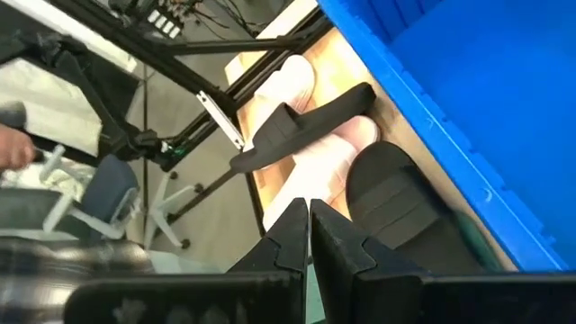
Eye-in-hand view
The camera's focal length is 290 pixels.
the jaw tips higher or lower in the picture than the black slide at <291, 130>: lower
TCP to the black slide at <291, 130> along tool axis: 34.5 centimeters
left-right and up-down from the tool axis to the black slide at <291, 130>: 0.5 centimeters left, 6.2 centimeters down
